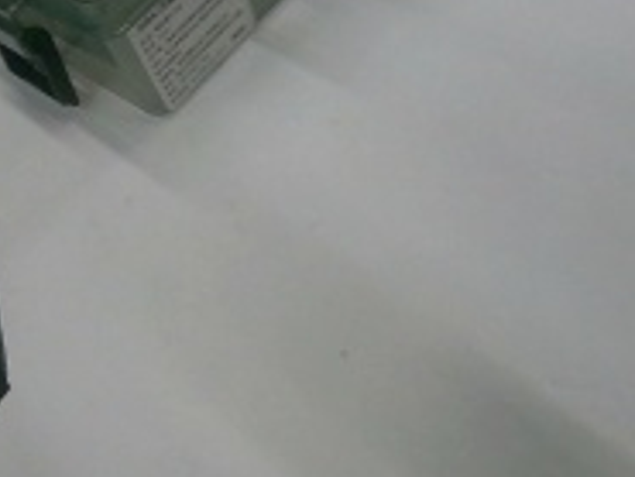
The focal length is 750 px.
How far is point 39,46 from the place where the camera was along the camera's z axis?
0.183m

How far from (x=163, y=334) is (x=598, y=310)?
0.091 meters

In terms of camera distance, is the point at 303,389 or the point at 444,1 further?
the point at 444,1

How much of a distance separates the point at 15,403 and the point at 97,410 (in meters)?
0.020

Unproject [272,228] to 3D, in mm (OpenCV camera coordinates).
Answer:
(-10, -2, 172)

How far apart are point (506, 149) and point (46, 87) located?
0.121 metres

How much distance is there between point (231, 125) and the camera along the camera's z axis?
0.190 meters

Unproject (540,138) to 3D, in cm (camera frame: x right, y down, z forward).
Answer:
(5.0, -2.2, 17.0)

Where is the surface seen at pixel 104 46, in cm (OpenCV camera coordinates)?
(-4.9, -4.4, 17.1)

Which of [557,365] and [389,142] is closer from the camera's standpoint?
[557,365]

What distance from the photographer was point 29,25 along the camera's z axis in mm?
181

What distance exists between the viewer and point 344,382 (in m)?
0.150

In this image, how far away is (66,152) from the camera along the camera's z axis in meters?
0.196

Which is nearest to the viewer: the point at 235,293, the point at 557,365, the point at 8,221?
the point at 557,365

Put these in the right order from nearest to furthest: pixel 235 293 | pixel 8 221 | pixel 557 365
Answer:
pixel 557 365, pixel 235 293, pixel 8 221

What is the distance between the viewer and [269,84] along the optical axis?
0.638 ft

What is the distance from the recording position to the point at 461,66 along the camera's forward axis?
0.186 metres

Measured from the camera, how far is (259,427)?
149mm

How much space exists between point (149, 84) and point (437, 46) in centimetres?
7.3

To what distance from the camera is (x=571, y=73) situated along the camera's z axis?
0.178 m

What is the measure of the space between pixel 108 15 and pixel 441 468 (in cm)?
11.7

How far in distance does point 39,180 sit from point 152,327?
57mm

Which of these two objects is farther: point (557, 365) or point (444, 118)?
point (444, 118)
